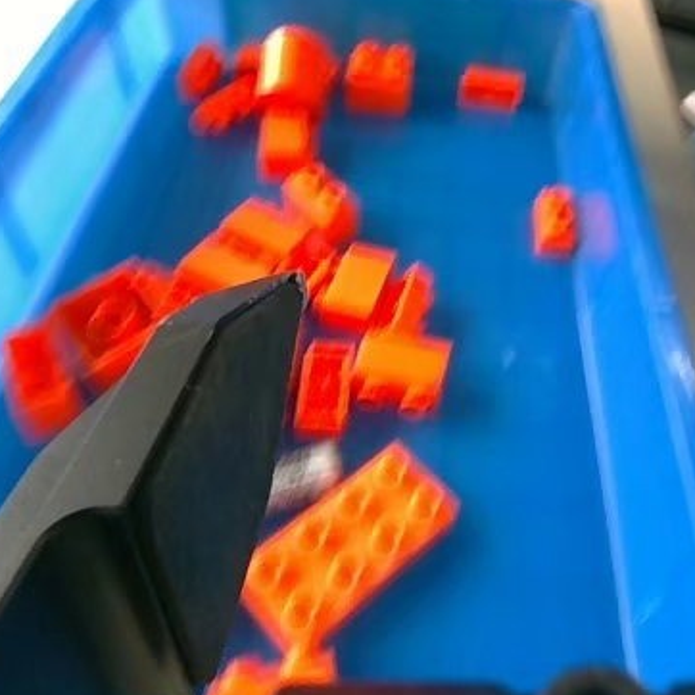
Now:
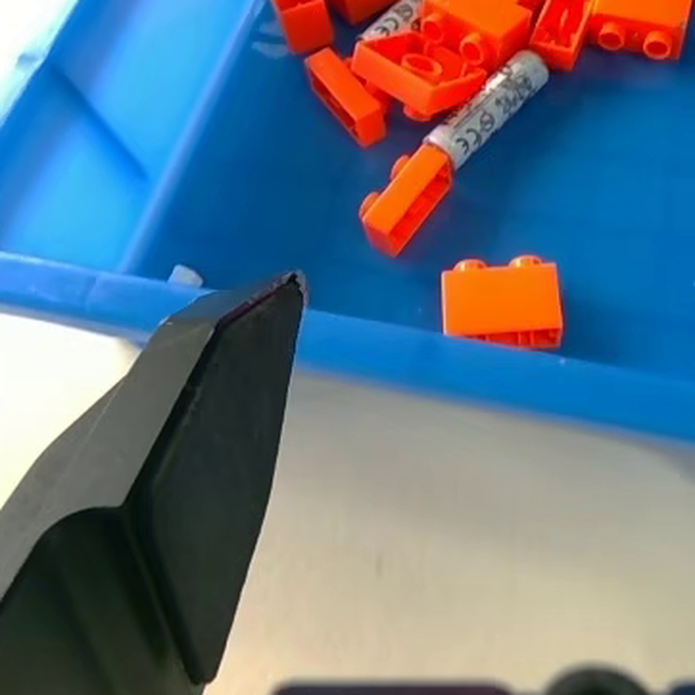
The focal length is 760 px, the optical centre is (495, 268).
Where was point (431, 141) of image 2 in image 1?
hidden
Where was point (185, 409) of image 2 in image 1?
on the gripper
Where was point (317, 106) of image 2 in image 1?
hidden
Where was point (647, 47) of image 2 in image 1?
[408, 399]
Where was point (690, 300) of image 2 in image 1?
[471, 675]
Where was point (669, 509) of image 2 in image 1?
out of view
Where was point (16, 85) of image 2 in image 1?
out of view
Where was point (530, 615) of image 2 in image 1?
out of view
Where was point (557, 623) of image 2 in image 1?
out of view
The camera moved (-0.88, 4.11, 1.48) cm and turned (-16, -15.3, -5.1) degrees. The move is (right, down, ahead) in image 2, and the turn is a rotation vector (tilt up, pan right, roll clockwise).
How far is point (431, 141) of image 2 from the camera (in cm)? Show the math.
Same point in image 1: hidden, so can't triangulate
Depth ≈ 20.5 cm
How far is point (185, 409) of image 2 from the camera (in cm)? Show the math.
Same point in image 1: it moves with the camera, so can't triangulate
Depth ≈ 6.5 cm
